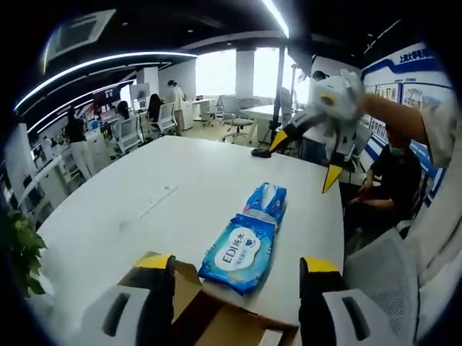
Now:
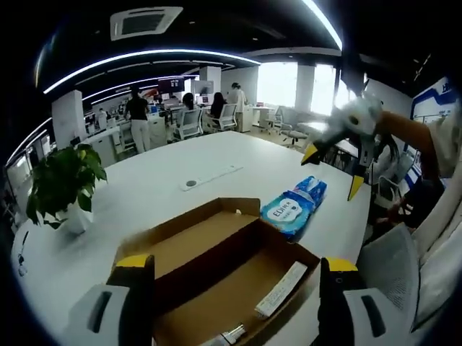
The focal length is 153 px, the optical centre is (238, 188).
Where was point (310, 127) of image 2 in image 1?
[254, 112]
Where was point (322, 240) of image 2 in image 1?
[295, 270]
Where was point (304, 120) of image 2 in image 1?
[248, 105]
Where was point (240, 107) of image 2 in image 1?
[178, 104]
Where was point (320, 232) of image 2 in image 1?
[291, 259]
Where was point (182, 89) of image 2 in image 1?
[118, 98]
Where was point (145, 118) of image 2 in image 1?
[84, 139]
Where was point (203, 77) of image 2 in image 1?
[140, 80]
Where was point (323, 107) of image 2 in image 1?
[266, 89]
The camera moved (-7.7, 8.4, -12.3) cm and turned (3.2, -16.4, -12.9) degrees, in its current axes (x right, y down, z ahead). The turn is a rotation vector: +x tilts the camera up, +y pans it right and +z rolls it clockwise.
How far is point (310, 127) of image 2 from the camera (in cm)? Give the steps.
Same point in image 1: (254, 112)
Lens distortion: too large to triangulate
Depth by eye ≈ 198.6 cm
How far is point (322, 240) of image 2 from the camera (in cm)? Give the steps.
Same point in image 1: (295, 270)
Lens distortion: too large to triangulate
Depth by eye ≈ 35.7 cm
